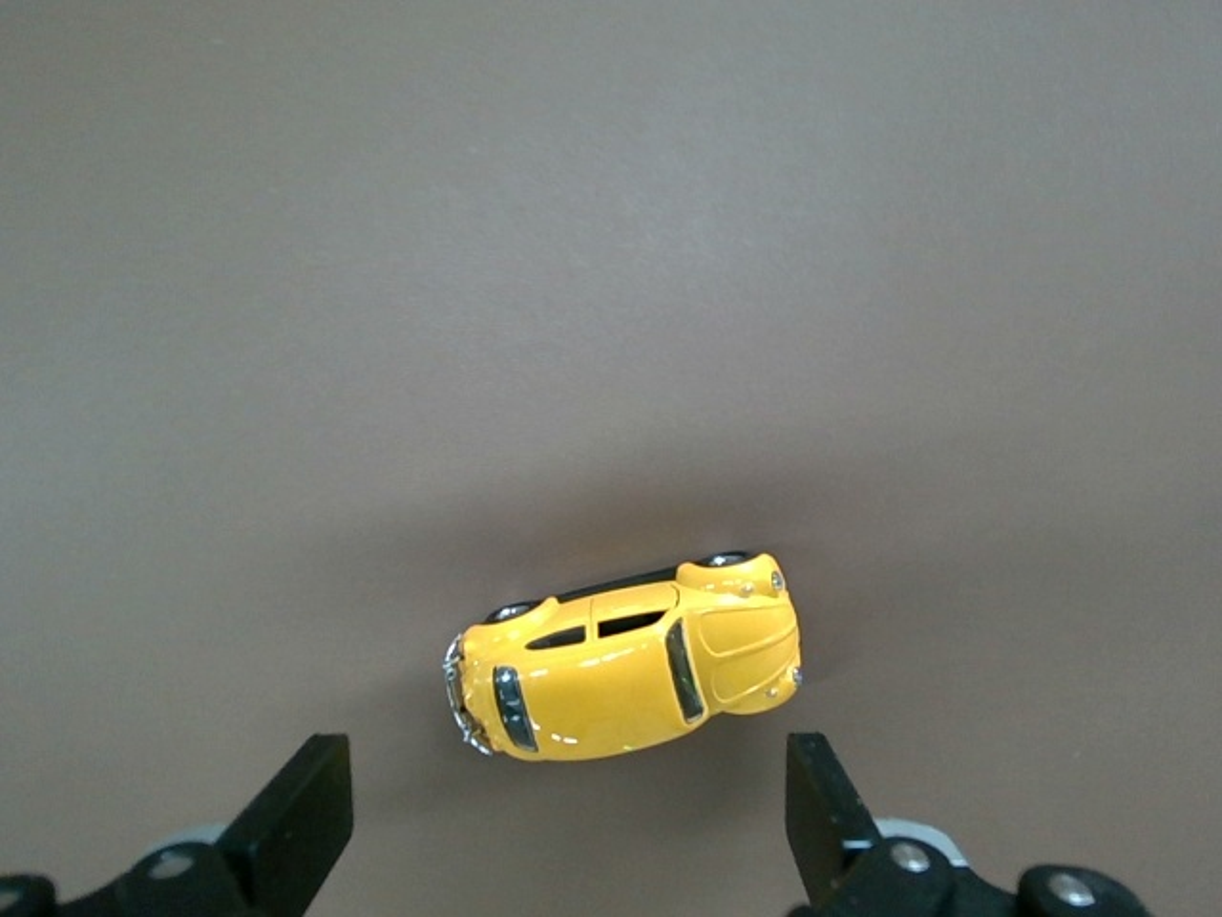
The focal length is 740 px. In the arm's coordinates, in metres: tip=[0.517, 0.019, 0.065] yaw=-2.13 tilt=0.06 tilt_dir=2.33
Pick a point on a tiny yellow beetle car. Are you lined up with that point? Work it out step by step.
Tiny yellow beetle car: pixel (604, 669)
Going straight down, the gripper lands at: (582, 667)
Error right in the picture ≈ 0.006 m
Error up in the picture ≈ -0.001 m
Picture right, in the arm's axes = (cos(yaw), sin(yaw)) = (cos(-2.13), sin(-2.13)) = (-0.531, -0.848)
Picture up, in the arm's axes = (-sin(yaw), cos(yaw)) = (0.848, -0.531)
Move = error right × picture right + error up × picture up = 0.006 × (-0.531, -0.848) + (-0.001) × (0.848, -0.531) = (-0.004, -0.005) m
Target = tip + move = (0.517, 0.019) + (-0.004, -0.005) = (0.513, 0.014) m
Distance to move = √((-0.004)² + (-0.005)²) = 0.006 m
Lined up (within 0.02 m)? 0.006 < 0.02, so yes
